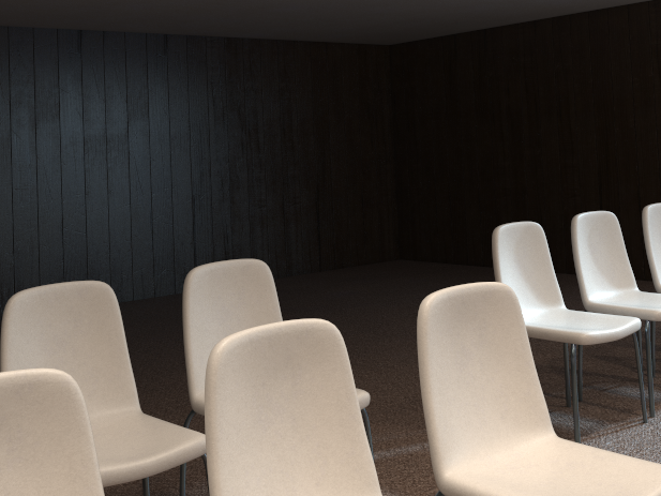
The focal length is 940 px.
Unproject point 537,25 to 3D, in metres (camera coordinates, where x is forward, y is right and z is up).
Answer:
(8.89, 2.02, 2.16)

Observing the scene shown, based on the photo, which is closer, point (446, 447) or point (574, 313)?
point (446, 447)

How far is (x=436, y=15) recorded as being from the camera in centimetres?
830

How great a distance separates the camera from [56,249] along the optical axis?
27.4 feet

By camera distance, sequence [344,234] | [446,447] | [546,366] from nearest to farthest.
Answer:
[446,447]
[546,366]
[344,234]

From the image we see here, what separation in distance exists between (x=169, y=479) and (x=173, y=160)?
537cm

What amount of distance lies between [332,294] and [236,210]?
1523mm

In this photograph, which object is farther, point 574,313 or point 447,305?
point 574,313

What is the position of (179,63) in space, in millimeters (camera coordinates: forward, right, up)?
(8954, -1458, 1767)

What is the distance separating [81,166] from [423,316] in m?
6.53

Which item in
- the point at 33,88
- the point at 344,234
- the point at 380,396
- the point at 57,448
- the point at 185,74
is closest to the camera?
the point at 57,448

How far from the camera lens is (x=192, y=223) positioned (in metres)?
9.16

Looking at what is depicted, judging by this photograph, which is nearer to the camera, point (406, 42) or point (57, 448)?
point (57, 448)

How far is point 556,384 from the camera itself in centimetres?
505

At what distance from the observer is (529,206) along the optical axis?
925 centimetres

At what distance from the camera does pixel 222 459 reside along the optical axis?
79.2 inches

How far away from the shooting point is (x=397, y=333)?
21.7ft

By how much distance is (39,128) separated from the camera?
817 cm

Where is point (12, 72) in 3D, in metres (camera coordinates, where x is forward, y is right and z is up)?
(7.98, -2.71, 1.49)

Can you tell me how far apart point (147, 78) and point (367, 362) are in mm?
4207

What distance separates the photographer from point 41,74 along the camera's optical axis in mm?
8138

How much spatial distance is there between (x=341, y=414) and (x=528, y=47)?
292 inches

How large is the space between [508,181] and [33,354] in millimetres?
7034
